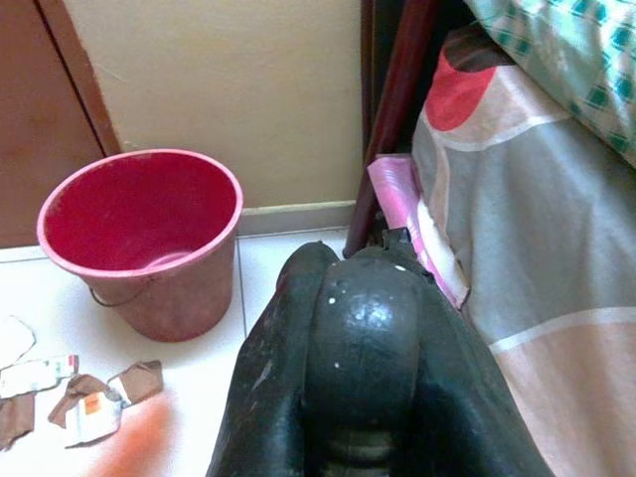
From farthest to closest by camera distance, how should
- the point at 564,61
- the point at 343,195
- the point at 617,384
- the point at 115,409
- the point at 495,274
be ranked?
the point at 343,195, the point at 115,409, the point at 495,274, the point at 564,61, the point at 617,384

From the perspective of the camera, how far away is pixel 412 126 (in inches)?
24.79

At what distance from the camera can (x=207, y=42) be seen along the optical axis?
24.27 inches

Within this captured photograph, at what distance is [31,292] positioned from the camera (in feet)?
2.667

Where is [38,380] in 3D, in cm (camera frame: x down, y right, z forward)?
(26.0, -49.5, 70.6)

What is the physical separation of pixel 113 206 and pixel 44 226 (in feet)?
0.446

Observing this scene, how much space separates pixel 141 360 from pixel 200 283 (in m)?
0.219

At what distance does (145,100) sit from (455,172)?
20.18 inches

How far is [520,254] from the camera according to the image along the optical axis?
1.363 ft

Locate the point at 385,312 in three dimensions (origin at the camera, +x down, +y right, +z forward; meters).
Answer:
(0.012, 0.010, 0.059)

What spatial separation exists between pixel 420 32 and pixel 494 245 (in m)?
0.287

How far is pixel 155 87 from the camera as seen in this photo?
659mm

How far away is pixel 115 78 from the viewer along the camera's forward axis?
63.5cm

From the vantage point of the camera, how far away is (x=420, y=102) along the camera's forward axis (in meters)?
0.600

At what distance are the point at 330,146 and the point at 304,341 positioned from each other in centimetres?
76.6

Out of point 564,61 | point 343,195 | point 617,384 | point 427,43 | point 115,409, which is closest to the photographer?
point 617,384

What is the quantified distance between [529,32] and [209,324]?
68.2cm

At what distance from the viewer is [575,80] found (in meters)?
0.358

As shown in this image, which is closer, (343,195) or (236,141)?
(236,141)

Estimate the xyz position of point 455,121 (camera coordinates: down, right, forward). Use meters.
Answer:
(-0.138, 0.169, 0.501)

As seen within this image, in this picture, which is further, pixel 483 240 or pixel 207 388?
pixel 207 388

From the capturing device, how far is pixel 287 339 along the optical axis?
62 millimetres

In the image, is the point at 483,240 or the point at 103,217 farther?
the point at 103,217
